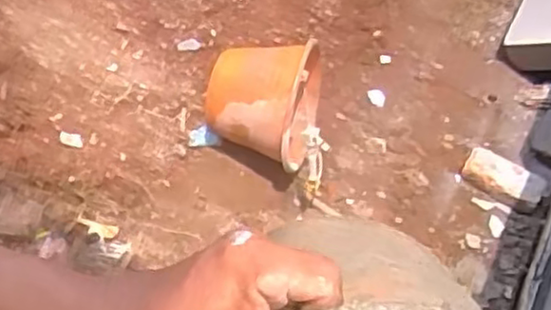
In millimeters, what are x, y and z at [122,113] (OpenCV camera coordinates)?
(-328, -89, 1456)

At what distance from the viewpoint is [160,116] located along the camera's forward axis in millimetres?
1490

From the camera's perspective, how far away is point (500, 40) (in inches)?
69.94

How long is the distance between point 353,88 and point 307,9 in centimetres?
22.7

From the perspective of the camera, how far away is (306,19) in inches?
65.45

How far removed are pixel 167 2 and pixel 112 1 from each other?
12.9 cm

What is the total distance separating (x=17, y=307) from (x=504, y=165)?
1.37 meters

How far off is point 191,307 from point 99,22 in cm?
135.3

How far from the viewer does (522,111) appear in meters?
1.68

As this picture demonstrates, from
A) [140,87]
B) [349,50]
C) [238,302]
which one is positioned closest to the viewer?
[238,302]

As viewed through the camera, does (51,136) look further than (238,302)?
Yes

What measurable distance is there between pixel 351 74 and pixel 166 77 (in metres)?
0.45

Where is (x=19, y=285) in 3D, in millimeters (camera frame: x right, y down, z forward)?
(-112, 57, 303)

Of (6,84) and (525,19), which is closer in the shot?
(6,84)

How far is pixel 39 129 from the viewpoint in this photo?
141.5cm

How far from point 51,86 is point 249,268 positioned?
4.152ft

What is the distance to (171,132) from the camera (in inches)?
58.75

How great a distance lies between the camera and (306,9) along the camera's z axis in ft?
5.45

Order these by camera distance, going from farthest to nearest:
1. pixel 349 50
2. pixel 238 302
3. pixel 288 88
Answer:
pixel 349 50 > pixel 288 88 > pixel 238 302

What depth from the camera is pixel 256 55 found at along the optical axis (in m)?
1.39

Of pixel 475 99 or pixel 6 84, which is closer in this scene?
pixel 6 84

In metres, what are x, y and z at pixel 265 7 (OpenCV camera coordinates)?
(-0.024, -0.363, 1.655)

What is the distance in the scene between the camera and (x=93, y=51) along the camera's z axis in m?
1.52
